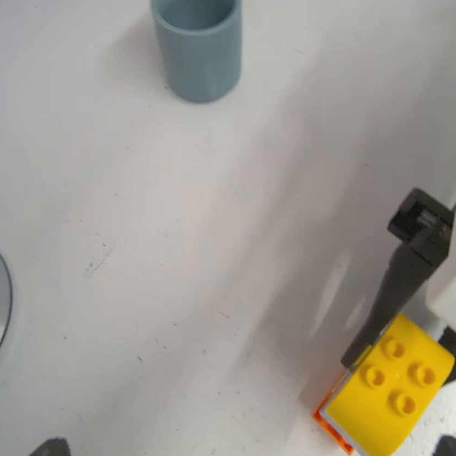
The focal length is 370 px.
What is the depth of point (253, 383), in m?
0.258
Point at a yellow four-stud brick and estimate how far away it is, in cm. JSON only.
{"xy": [391, 385], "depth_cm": 18.0}
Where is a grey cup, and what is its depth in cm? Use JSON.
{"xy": [197, 34], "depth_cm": 28.1}
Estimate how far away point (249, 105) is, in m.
0.348
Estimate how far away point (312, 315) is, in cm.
27.4
